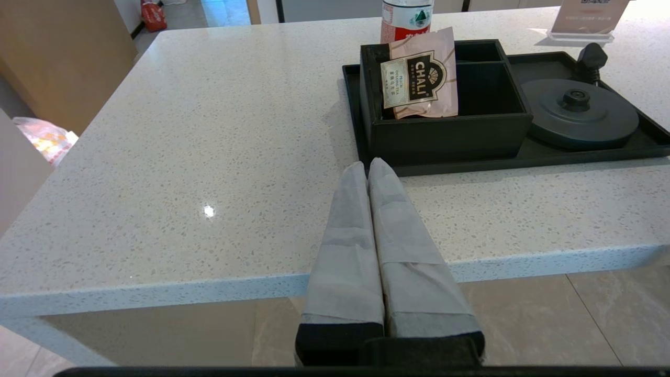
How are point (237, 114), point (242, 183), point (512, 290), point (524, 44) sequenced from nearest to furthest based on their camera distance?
point (242, 183)
point (237, 114)
point (524, 44)
point (512, 290)

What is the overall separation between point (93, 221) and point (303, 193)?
218mm

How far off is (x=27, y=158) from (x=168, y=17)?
237.6 centimetres

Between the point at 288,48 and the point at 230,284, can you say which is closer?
the point at 230,284

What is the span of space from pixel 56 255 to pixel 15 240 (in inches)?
2.15

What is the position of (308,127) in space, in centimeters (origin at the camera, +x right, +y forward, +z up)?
(-3.8, 44.6, 9.0)

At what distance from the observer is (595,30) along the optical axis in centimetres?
60.5

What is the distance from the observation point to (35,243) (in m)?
0.333

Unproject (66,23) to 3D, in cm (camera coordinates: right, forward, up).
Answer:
(-146.6, 182.5, 93.7)

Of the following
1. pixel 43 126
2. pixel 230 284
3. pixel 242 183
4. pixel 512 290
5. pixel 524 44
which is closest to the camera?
pixel 230 284

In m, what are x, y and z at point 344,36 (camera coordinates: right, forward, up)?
(0.013, 0.652, 0.306)

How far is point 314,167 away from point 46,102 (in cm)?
190.3

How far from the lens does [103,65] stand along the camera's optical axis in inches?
83.81

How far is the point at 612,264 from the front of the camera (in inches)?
12.76

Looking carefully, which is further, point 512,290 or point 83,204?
point 512,290

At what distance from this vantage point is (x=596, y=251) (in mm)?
311

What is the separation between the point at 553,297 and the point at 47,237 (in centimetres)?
134.7

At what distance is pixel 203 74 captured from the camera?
21.99 inches

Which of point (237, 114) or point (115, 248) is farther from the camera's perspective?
point (237, 114)

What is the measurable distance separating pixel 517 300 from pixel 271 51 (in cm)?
109.8

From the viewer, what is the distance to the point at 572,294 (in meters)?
1.166

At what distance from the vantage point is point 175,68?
576 millimetres

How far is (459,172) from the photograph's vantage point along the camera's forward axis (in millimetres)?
376
